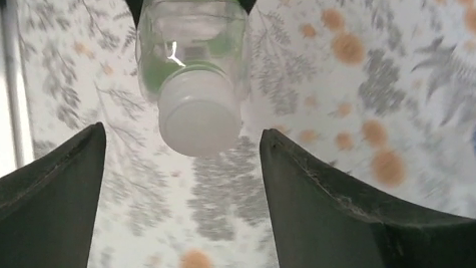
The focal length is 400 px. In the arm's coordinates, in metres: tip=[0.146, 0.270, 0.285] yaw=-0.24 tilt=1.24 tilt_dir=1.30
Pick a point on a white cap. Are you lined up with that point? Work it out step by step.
White cap: at (198, 125)
Spot straight below the gripper: (182, 139)
Gap right in the picture ≈ 0.007 m
Gap up in the picture ≈ 0.005 m
Picture right, in the arm's axes = (cos(yaw), sin(yaw)) = (cos(-0.24), sin(-0.24)) = (0.971, -0.238)
Picture up, in the arm's axes = (-sin(yaw), cos(yaw)) = (0.238, 0.971)
Move = gap right × picture right + gap up × picture up = 0.007 × (0.971, -0.238) + 0.005 × (0.238, 0.971) = (0.008, 0.003) m
New position = tip + move = (0.146, 0.270) + (0.008, 0.003) = (0.154, 0.273) m
Distance to move = √(0.008² + 0.003²) = 0.009 m
Lined up (within 0.02 m)? 0.009 < 0.02, so yes
